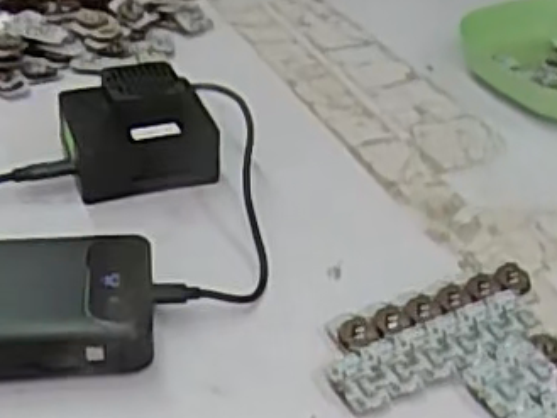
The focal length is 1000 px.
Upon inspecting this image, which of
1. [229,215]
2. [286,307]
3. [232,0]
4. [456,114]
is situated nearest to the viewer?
[286,307]

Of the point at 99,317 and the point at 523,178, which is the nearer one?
the point at 99,317

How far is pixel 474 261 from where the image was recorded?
50.9 centimetres

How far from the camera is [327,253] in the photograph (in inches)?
20.18

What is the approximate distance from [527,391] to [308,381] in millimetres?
94

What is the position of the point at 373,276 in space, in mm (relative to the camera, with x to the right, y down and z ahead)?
(47, 34, 496)

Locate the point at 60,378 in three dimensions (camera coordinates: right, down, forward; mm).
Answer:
(-93, 72, 433)

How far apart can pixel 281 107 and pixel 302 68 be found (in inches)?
2.47

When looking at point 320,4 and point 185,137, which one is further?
point 320,4

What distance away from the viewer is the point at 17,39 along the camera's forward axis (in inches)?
25.96

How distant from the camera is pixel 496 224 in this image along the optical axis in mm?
542

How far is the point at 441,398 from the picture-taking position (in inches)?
16.96

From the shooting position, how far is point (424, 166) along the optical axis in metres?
0.58

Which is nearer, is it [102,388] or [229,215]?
[102,388]

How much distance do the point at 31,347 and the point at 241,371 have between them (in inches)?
3.53

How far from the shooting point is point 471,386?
434mm

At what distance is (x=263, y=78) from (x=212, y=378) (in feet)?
0.90

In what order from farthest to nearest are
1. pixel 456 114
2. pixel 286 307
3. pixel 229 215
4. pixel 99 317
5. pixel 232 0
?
pixel 232 0
pixel 456 114
pixel 229 215
pixel 286 307
pixel 99 317

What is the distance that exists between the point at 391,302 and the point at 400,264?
32 mm

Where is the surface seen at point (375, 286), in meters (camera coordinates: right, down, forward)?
(0.047, 0.038, 0.487)

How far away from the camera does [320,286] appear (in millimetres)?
491

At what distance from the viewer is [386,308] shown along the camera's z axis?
471 millimetres

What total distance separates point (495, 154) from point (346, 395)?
0.765 feet
